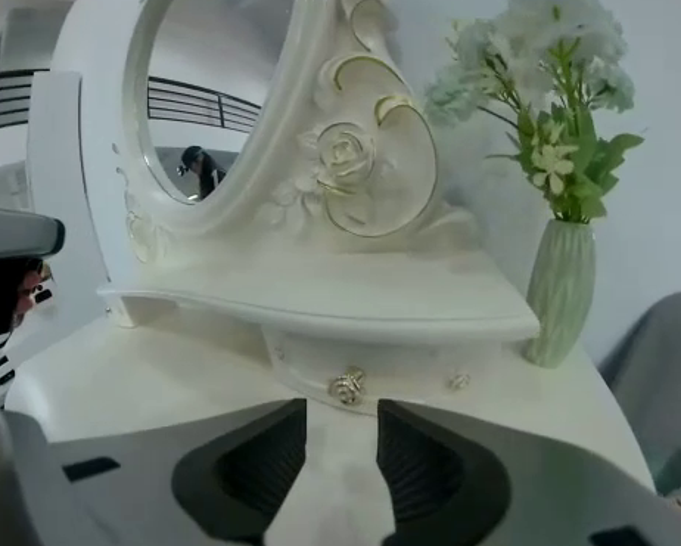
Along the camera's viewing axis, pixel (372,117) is 7.4 in out.
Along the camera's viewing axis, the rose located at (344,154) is 7.7 in out.
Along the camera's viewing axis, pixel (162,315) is 14.5 in out.
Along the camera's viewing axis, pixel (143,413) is 6.1 in out.
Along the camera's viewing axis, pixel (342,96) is 7.4 in out.
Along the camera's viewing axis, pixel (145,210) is 14.3 in out.
